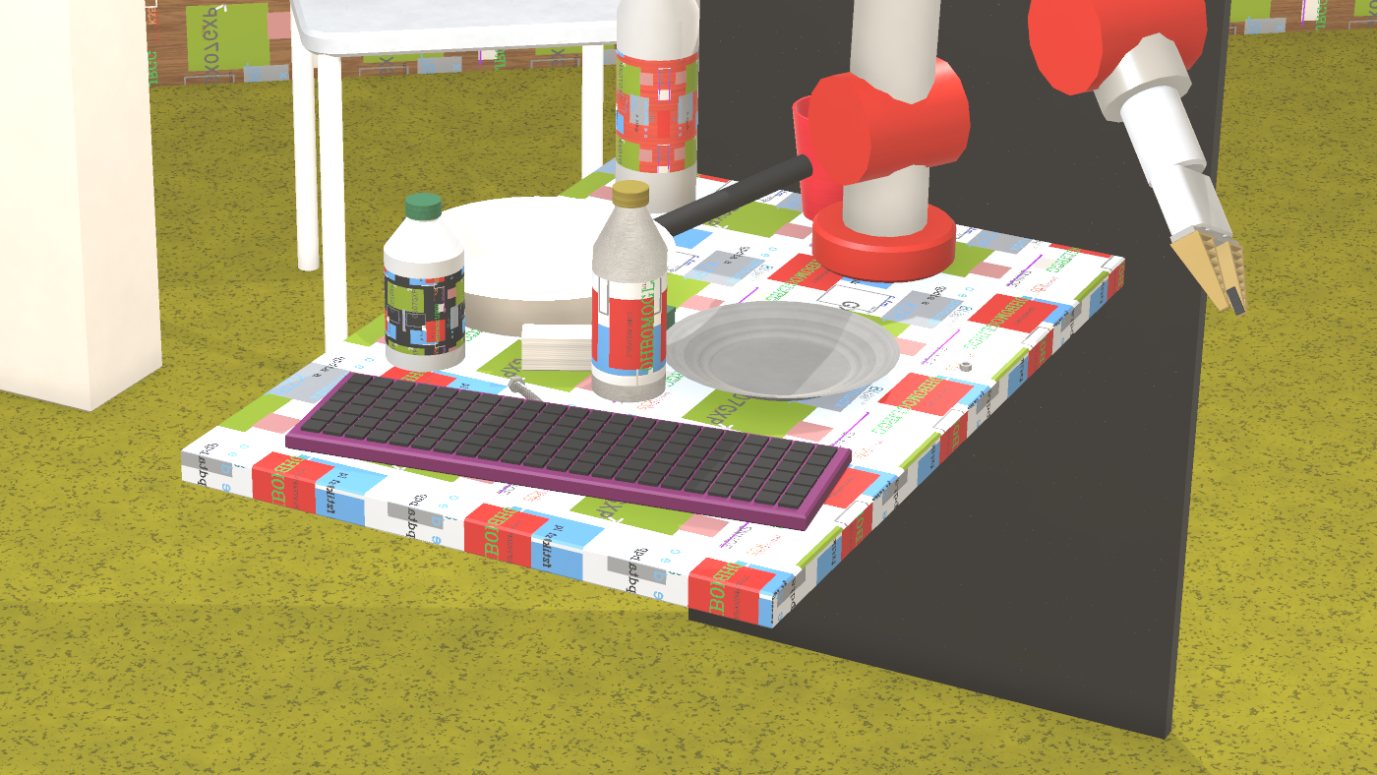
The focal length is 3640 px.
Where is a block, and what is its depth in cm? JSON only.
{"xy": [557, 347], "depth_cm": 305.0}
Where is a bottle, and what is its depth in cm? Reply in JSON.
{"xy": [424, 290], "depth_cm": 302.3}
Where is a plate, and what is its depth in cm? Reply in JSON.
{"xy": [780, 349], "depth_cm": 309.8}
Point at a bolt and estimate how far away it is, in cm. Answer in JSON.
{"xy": [521, 388], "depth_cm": 300.5}
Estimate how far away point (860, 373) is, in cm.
304.4
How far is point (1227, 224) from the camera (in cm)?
291.9
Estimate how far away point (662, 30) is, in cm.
331.4
